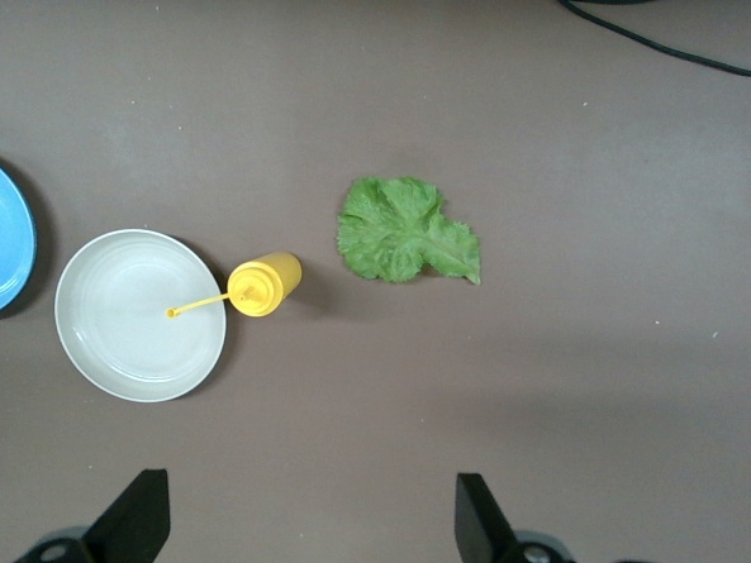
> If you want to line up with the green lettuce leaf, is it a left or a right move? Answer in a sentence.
With the gripper as reference, the green lettuce leaf sits to the right.
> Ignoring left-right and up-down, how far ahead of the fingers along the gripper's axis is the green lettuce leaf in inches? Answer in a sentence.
Measured along the approach axis, the fingertips are short of the green lettuce leaf by 14.8 inches.
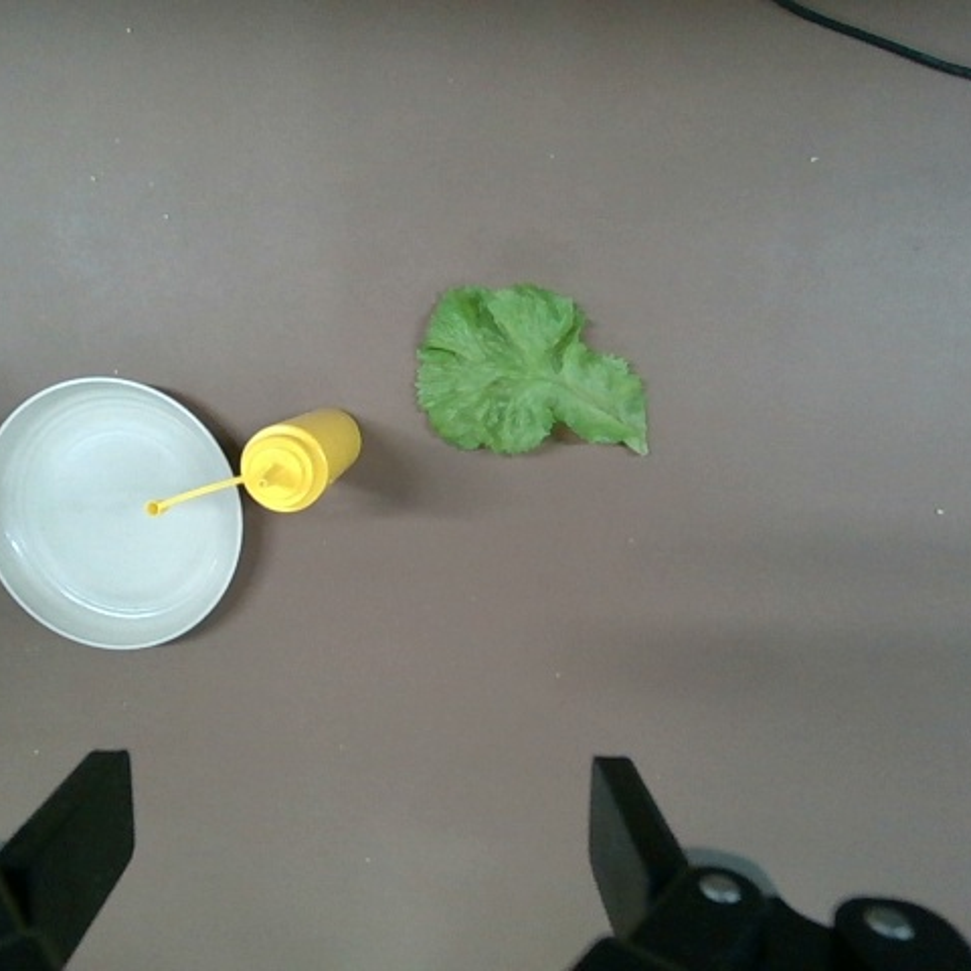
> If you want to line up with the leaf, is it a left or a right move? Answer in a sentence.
With the gripper as reference, the leaf sits to the right.
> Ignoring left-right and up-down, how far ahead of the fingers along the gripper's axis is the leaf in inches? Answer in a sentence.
Measured along the approach axis, the fingertips are short of the leaf by 14.7 inches.
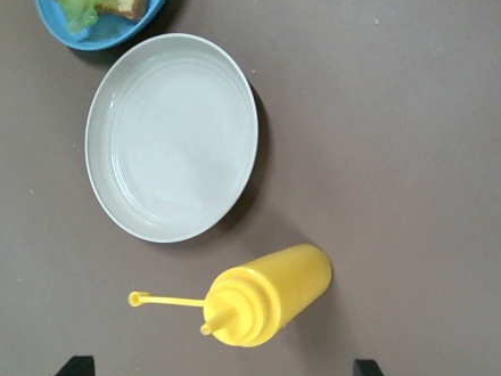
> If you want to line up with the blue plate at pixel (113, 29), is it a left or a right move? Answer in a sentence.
With the gripper as reference, the blue plate sits to the left.
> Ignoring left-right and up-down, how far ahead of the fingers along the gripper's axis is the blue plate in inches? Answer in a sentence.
Measured along the approach axis, the fingertips are short of the blue plate by 13.1 inches.
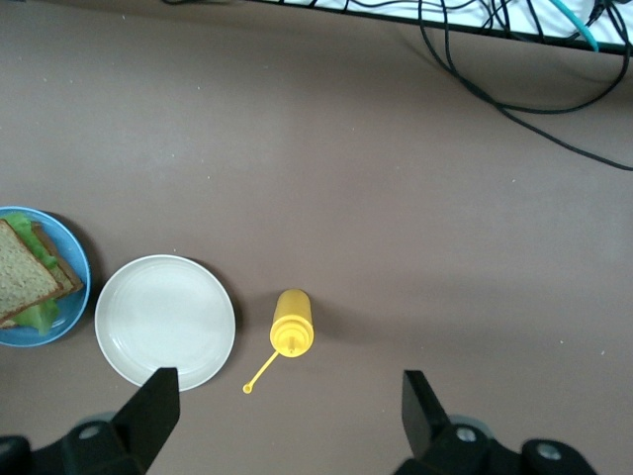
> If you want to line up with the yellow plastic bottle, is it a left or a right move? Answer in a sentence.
With the gripper as reference, the yellow plastic bottle sits to the left.
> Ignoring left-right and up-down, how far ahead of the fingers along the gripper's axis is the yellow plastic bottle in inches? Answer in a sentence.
Measured along the approach axis, the fingertips are short of the yellow plastic bottle by 9.3 inches.
